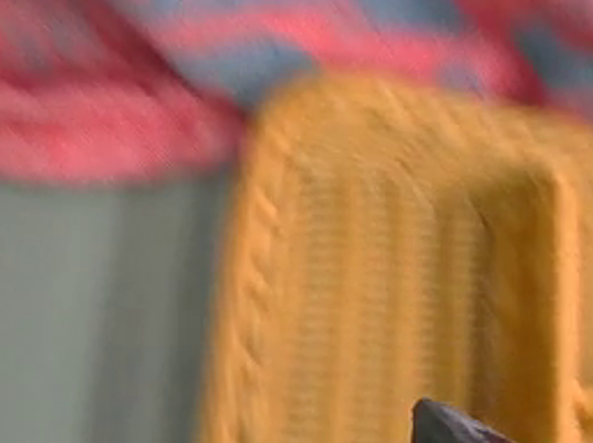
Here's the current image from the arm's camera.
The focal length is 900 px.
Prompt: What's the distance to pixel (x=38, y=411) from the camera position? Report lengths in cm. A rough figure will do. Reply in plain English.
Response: Pixel (x=38, y=411) appears at a camera distance of 31 cm.

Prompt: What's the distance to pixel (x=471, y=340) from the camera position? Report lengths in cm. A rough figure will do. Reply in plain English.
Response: Pixel (x=471, y=340) appears at a camera distance of 39 cm.

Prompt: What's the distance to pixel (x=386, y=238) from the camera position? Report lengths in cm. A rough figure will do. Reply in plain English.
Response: Pixel (x=386, y=238) appears at a camera distance of 39 cm.

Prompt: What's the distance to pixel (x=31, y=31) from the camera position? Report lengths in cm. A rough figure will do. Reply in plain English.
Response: Pixel (x=31, y=31) appears at a camera distance of 33 cm.

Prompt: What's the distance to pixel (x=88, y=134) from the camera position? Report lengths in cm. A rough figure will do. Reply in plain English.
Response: Pixel (x=88, y=134) appears at a camera distance of 34 cm.

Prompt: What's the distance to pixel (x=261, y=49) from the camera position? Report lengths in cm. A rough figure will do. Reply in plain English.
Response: Pixel (x=261, y=49) appears at a camera distance of 33 cm.

